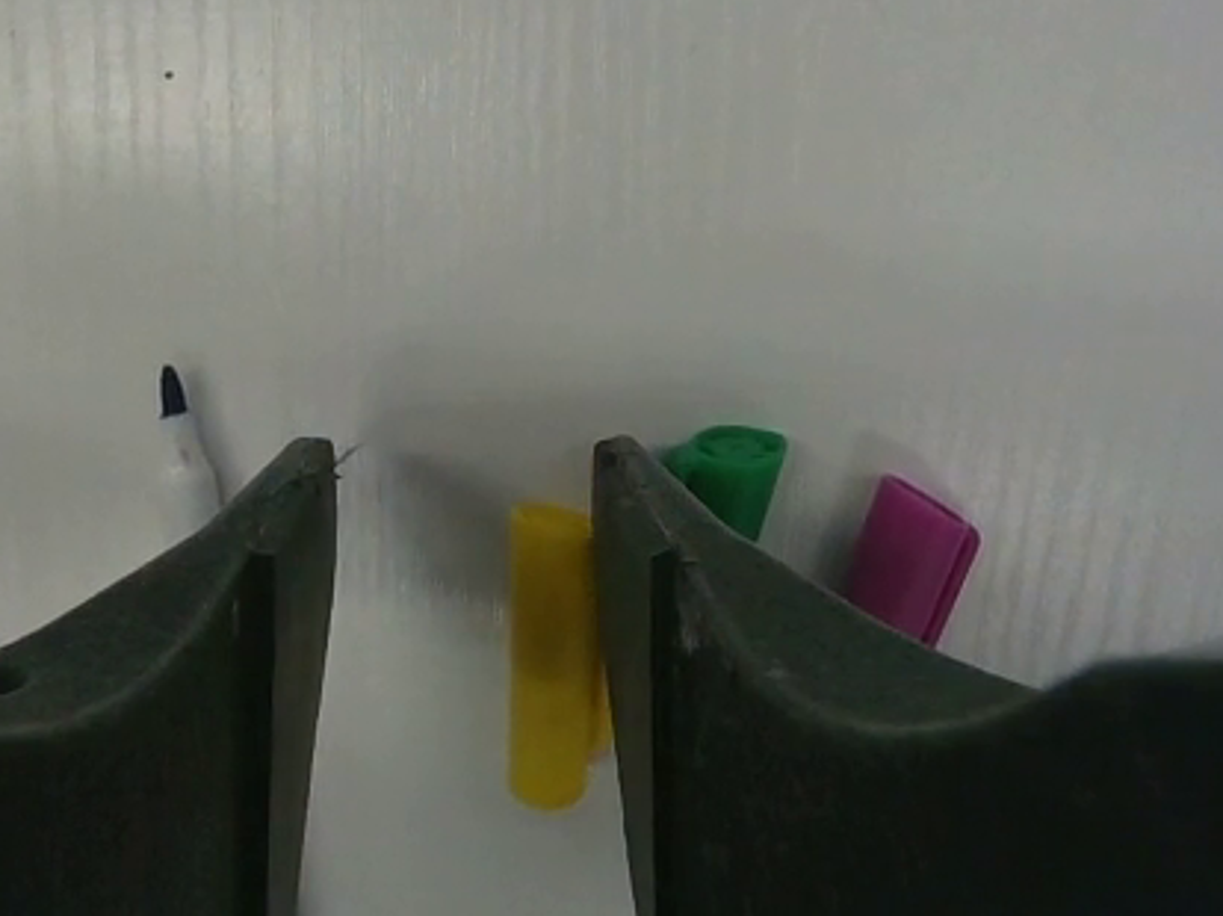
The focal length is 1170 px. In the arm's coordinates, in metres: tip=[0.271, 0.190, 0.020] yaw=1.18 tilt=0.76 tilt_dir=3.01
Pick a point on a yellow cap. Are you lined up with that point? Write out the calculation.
Yellow cap: at (553, 583)
Spot straight below the gripper: (476, 449)
Offset right in the picture ≈ 0.012 m
Offset up in the picture ≈ -0.016 m
Picture right, in the arm's axes = (cos(yaw), sin(yaw)) = (cos(1.18), sin(1.18)) = (0.381, 0.925)
Picture up, in the arm's axes = (-sin(yaw), cos(yaw)) = (-0.925, 0.381)
Move = offset right · picture right + offset up · picture up = 0.012 · (0.381, 0.925) + (-0.016) · (-0.925, 0.381) = (0.019, 0.005) m
Goal = tip + move = (0.271, 0.190) + (0.019, 0.005) = (0.290, 0.195) m
Distance to move = √(0.019² + 0.005²) = 0.01965 m
Lined up (within 0.02 m)? 0.01965 < 0.02, so yes
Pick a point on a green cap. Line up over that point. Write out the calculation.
Green cap: at (725, 465)
Spot straight below the gripper: (476, 449)
Offset right in the picture ≈ 0.033 m
Offset up in the picture ≈ 0.002 m
Picture right, in the arm's axes = (cos(yaw), sin(yaw)) = (cos(1.18), sin(1.18)) = (0.381, 0.925)
Picture up, in the arm's axes = (-sin(yaw), cos(yaw)) = (-0.925, 0.381)
Move = offset right · picture right + offset up · picture up = 0.033 · (0.381, 0.925) + 0.002 · (-0.925, 0.381) = (0.011, 0.031) m
Goal = tip + move = (0.271, 0.190) + (0.011, 0.031) = (0.282, 0.221) m
Distance to move = √(0.011² + 0.031²) = 0.033 m
Lined up to begin with (within 0.02 m)? 0.033 ≥ 0.02, so no
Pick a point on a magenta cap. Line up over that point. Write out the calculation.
Magenta cap: at (914, 554)
Spot straight below the gripper: (476, 449)
Offset right in the picture ≈ 0.056 m
Offset up in the picture ≈ -0.008 m
Picture right, in the arm's axes = (cos(yaw), sin(yaw)) = (cos(1.18), sin(1.18)) = (0.381, 0.925)
Picture up, in the arm's axes = (-sin(yaw), cos(yaw)) = (-0.925, 0.381)
Move = offset right · picture right + offset up · picture up = 0.056 · (0.381, 0.925) + (-0.008) · (-0.925, 0.381) = (0.029, 0.049) m
Goal = tip + move = (0.271, 0.190) + (0.029, 0.049) = (0.300, 0.239) m
Distance to move = √(0.029² + 0.049²) = 0.057 m
Lined up to begin with (within 0.02 m)? 0.057 ≥ 0.02, so no
